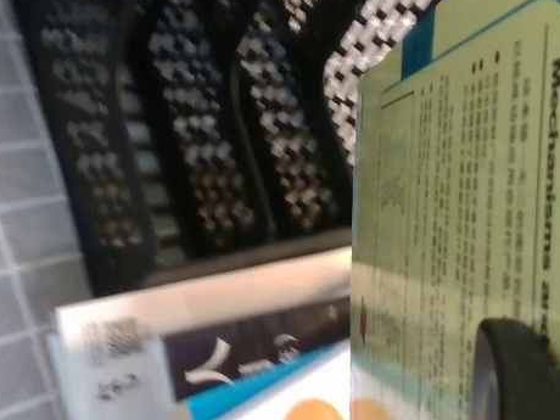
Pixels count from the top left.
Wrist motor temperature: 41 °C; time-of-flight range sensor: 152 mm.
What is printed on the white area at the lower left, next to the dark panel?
A QR-style code
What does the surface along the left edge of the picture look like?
It is a grey tiled surface with lighter lines between the tiles.
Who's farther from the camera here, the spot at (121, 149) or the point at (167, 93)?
The point at (167, 93).
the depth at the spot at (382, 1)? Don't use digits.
Fifty-eight centimetres.
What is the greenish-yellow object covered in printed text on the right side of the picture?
A book or booklet
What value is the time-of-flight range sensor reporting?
The time-of-flight range sensor is reporting 152 mm.
